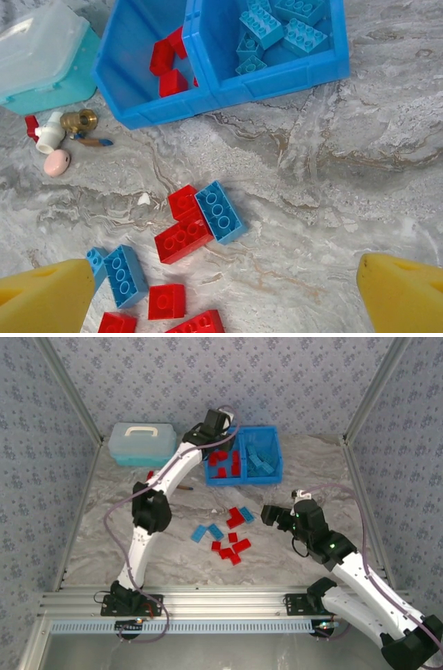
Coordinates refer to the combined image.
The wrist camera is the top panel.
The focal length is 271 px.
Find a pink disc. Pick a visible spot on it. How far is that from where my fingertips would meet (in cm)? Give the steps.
Where the fingertips would meet: pixel (225, 269), depth ≈ 9.3 cm
Pink disc: pixel (54, 162), depth ≈ 46.6 cm
Ahead = object depth - fingertip depth = 46.6 - 9.3 = 37.3 cm
Right of the fingertips ≈ -29.2 cm
Down from the fingertips ≈ -4.3 cm
Straight-line distance = sqrt(ahead^2 + right^2 + down^2) = sqrt(37.3^2 + (-29.2)^2 + (-4.3)^2) = 47.6 cm
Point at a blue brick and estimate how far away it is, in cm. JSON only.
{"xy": [220, 211], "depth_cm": 30.1}
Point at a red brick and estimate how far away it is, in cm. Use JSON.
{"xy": [183, 239], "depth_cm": 30.3}
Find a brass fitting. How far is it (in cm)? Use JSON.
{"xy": [76, 120], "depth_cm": 46.8}
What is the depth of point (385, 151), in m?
0.266
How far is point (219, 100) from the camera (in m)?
0.337
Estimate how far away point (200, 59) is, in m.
0.304
